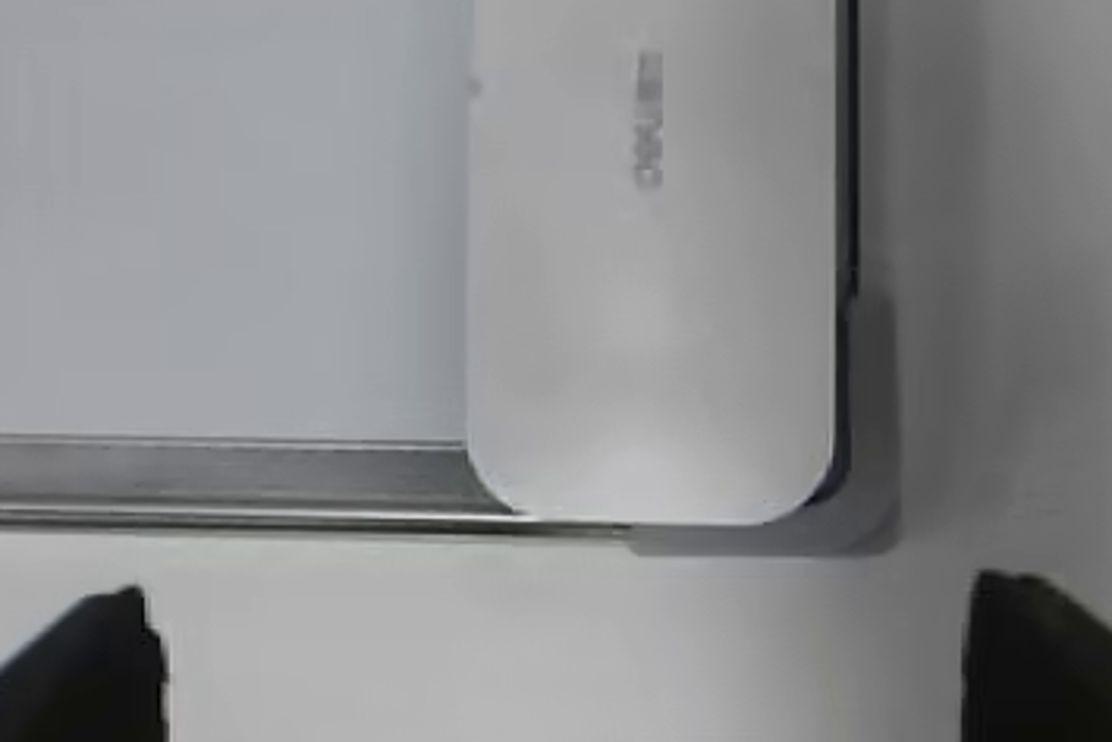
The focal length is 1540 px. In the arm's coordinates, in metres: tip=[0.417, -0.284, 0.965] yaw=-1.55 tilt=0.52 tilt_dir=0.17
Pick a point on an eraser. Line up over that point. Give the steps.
Eraser: at (654, 139)
Going straight down, the gripper lands at: (617, 578)
Gap right in the picture ~ 0.008 m
Gap up in the picture ~ 0.082 m
Picture right, in the arm's axes = (cos(yaw), sin(yaw)) = (cos(-1.55), sin(-1.55)) = (0.021, -1.000)
Picture up, in the arm's axes = (-sin(yaw), cos(yaw)) = (1.000, 0.021)
Move = gap right * picture right + gap up * picture up = 0.008 * (0.021, -1.000) + 0.082 * (1.000, 0.021) = (0.082, -0.006) m
Target = tip + move = (0.417, -0.284) + (0.082, -0.006) = (0.499, -0.290) m
Distance to move = sqrt(0.082**2 + (-0.006)**2) = 0.082 m
Already lined up (within 0.02 m)? 0.082 >= 0.02, so no
